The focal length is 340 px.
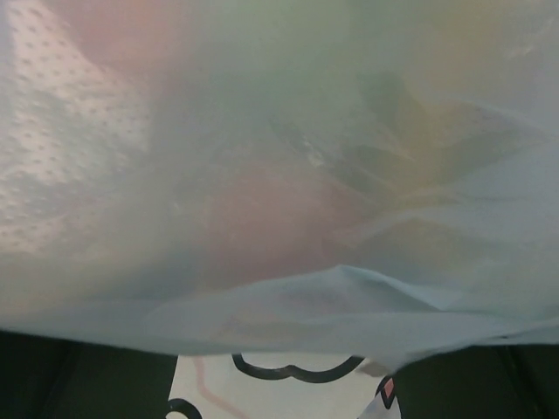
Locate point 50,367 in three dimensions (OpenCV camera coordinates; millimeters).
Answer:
(-41, 28, 60)

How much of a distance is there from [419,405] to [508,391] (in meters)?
0.040

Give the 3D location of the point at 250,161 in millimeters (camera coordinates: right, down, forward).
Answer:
(-14, -18, 141)

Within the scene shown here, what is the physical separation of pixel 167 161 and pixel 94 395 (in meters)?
0.087

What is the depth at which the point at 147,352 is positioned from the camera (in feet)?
0.329

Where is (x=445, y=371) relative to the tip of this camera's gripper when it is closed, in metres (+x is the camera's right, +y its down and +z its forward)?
(0.038, 0.021, -0.069)

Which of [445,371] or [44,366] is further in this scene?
[445,371]

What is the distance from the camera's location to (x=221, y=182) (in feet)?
0.459

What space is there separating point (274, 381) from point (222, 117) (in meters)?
0.149

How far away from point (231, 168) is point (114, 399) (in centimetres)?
8.7

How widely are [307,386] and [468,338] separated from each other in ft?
0.488

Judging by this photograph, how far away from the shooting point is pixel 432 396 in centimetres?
8.7

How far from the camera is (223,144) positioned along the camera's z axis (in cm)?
14.0

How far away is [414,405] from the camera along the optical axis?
10.0cm

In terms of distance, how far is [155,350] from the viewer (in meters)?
0.106

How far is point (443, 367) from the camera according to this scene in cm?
8.2

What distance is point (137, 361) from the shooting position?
0.306ft

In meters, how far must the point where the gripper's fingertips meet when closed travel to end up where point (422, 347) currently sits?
0.071

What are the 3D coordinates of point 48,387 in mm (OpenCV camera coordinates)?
(-43, 33, 63)

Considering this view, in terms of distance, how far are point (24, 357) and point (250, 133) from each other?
0.346ft

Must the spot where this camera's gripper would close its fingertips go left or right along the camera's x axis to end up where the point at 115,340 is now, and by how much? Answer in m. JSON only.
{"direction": "left", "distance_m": 0.039}

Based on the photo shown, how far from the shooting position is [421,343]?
95 millimetres
